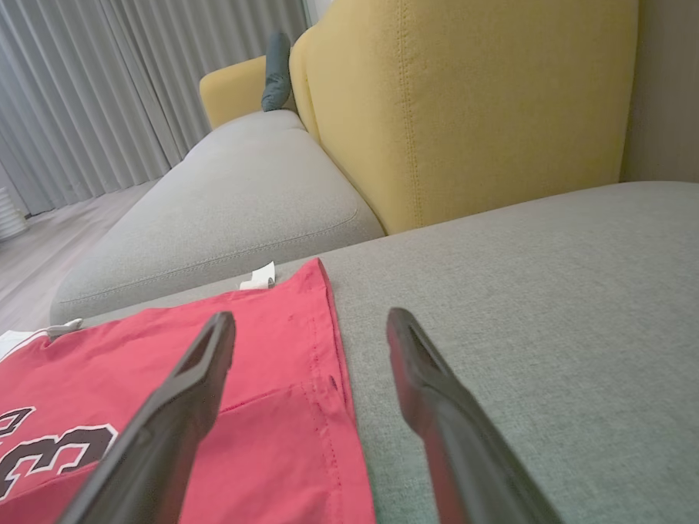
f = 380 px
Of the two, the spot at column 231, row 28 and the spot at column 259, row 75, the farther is the spot at column 231, row 28.
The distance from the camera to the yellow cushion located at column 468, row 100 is 47 cm.
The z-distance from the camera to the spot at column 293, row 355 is 23 cm.
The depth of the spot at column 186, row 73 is 324 cm.
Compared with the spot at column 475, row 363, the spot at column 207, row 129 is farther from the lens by 324 cm.
